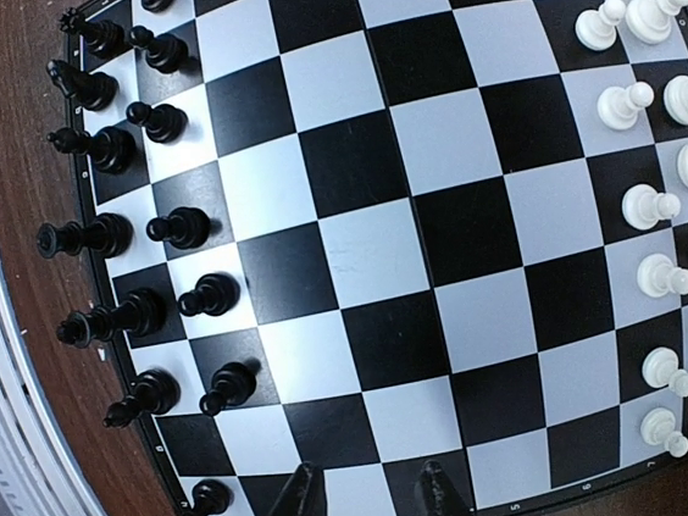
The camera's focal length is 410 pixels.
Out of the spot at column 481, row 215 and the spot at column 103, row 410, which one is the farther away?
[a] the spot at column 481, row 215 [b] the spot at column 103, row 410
b

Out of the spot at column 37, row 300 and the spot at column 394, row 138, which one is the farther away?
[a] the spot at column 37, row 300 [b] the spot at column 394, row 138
a

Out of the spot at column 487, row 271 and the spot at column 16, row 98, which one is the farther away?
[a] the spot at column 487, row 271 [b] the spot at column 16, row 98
b

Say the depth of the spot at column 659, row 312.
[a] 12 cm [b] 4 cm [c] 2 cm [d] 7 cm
a

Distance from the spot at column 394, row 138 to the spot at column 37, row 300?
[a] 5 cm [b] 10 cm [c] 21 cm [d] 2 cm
c

